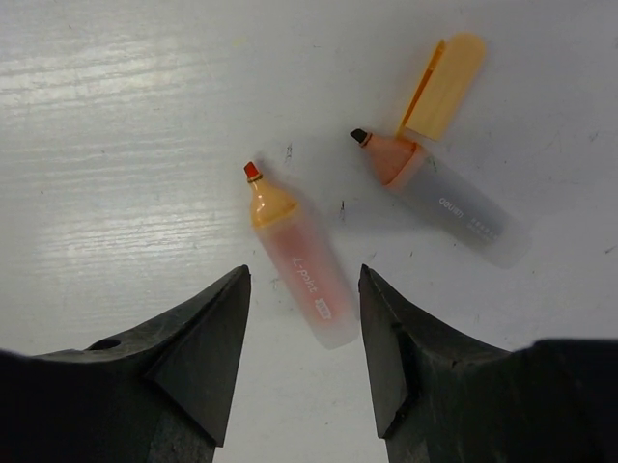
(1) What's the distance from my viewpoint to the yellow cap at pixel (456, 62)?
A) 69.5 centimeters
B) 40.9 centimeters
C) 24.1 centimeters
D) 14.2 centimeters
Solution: D
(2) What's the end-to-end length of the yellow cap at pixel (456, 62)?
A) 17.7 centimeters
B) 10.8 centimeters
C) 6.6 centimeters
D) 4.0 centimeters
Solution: D
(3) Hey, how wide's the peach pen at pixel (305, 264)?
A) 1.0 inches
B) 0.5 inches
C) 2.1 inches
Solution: A
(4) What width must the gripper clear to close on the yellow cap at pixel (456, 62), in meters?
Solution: 0.018 meters
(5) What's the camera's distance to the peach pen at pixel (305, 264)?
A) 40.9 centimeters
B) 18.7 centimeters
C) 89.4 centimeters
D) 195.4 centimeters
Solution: B
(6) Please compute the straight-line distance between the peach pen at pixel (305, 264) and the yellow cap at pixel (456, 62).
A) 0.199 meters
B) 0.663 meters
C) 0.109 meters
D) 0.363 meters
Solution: C
